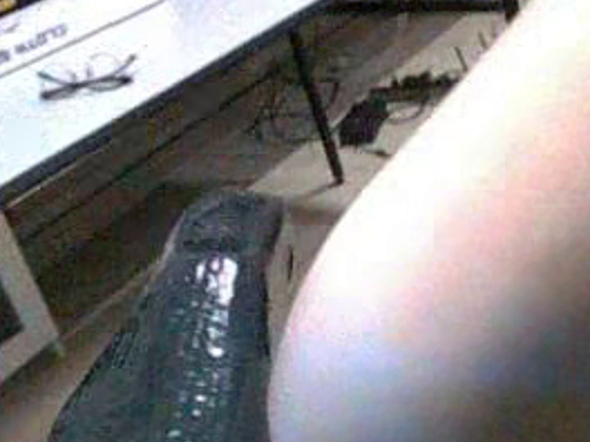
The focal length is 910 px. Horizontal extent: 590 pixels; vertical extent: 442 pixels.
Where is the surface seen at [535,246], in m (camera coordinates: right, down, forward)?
(0.017, 0.002, 0.066)

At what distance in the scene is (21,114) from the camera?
102.7 centimetres

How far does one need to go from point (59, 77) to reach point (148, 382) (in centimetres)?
108.0

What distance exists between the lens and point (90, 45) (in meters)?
1.233

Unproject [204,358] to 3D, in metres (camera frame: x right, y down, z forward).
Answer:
(-0.007, 0.010, 0.068)

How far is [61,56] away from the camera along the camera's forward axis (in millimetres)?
1219

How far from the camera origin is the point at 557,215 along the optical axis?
0.214 feet

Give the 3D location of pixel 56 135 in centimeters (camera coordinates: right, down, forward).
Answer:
(-24.7, -8.9, 92.6)

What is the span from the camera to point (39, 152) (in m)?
0.893

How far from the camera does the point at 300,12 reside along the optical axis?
1.088 m

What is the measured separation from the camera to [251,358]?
0.069m

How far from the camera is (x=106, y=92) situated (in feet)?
3.313

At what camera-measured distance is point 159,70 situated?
1029mm
